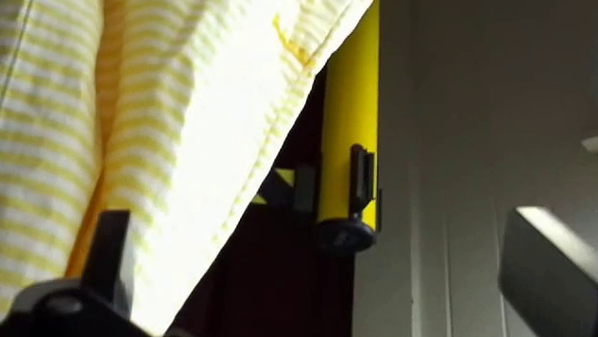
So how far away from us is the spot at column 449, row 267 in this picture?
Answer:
Approximately 1.231 m.
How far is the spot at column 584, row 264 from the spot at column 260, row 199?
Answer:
Approximately 0.639 m.
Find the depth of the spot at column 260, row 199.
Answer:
Approximately 0.771 m.
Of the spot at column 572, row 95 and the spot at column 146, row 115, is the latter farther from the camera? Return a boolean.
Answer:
False
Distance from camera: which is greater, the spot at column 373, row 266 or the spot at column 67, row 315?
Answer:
The spot at column 373, row 266.
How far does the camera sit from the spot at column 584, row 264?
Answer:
Approximately 0.139 m.
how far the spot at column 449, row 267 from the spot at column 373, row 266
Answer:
Approximately 0.140 m.
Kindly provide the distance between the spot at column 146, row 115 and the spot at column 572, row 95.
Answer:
Approximately 1.124 m.
